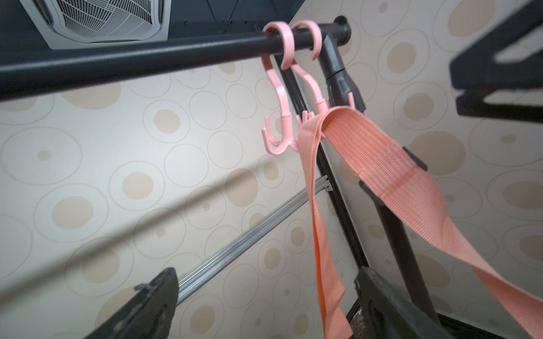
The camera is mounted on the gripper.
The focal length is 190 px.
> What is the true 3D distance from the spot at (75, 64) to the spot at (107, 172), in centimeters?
38.2 cm.
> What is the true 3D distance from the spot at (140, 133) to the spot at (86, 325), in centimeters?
36.2 cm.
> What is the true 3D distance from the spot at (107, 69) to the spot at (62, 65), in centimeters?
1.8 cm.
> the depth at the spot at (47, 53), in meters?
0.097 m.
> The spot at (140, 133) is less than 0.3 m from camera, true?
No.
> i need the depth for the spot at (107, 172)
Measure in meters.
0.396 m.
